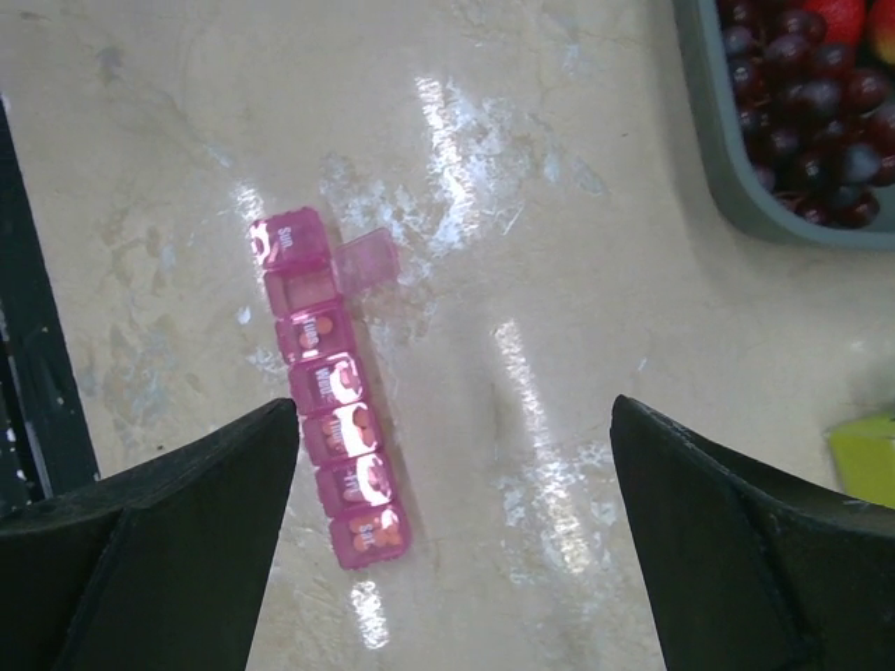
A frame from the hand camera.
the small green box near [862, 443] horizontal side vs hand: Right.
